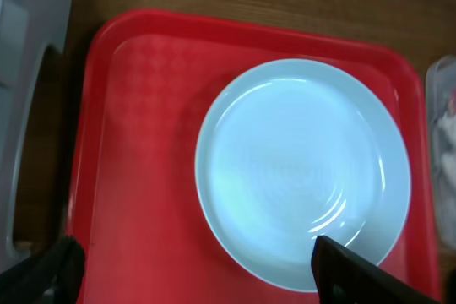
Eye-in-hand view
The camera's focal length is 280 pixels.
> To tow the plate seen at (303, 167) toward the nearer side edge of the picture, do you pull it right?
yes
> If the right half of the photo were blacked out, could you still see the part of the plate seen at (303, 167)?
no
